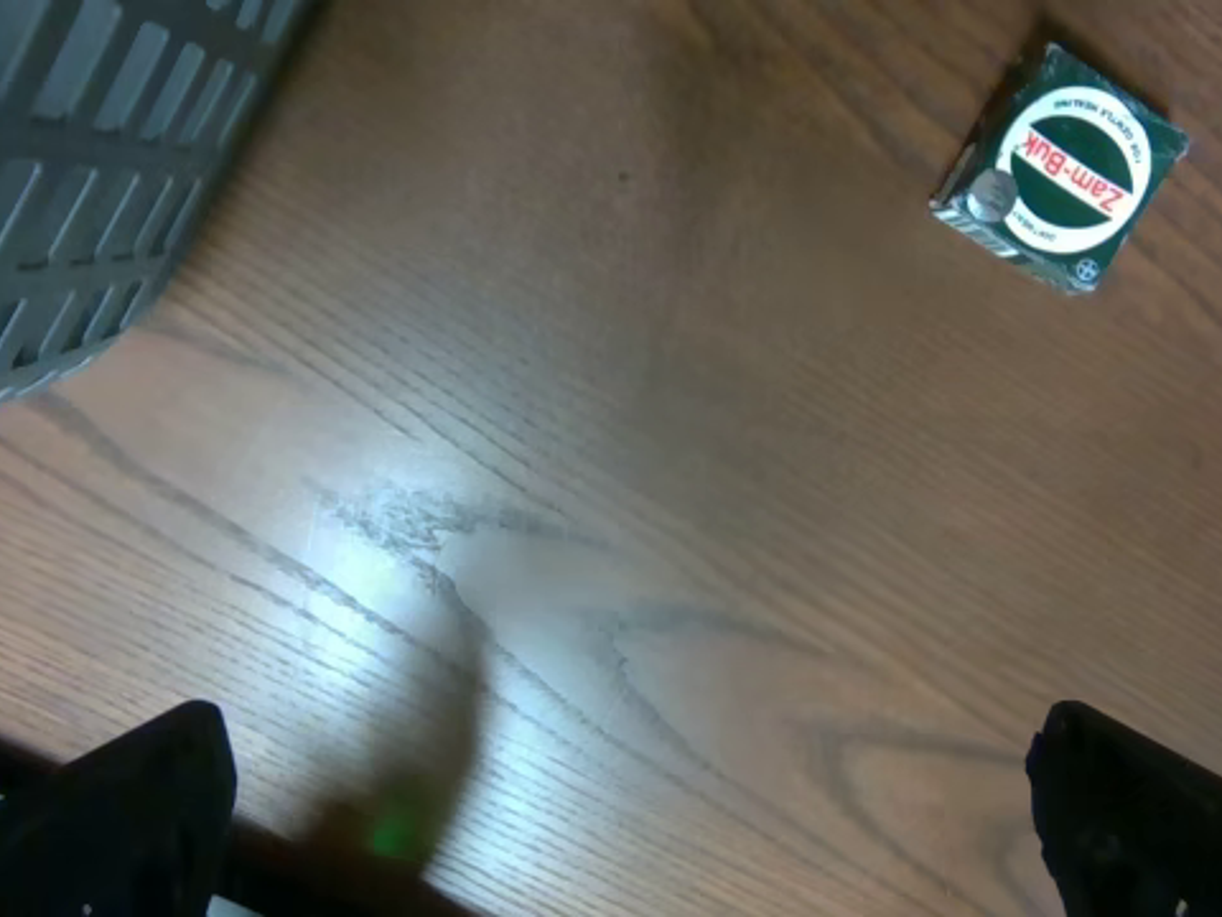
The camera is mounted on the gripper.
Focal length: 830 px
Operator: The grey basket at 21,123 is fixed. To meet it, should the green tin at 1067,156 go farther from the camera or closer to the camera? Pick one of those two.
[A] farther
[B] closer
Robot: B
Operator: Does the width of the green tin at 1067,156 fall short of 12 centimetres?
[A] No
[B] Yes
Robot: B
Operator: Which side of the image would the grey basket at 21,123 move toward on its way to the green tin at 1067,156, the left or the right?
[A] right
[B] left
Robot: A
